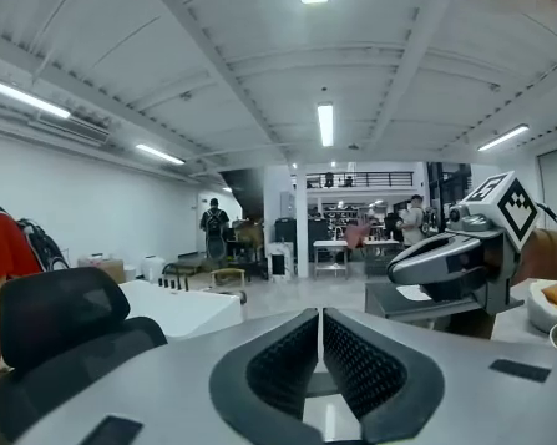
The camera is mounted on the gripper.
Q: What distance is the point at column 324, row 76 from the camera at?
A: 71.0 inches.
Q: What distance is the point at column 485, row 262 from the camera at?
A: 5.0 inches.
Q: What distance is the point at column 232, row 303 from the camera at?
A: 62.7 inches.
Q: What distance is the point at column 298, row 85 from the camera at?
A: 78.9 inches.
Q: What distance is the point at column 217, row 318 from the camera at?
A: 53.4 inches.
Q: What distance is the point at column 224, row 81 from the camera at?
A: 68.5 inches.
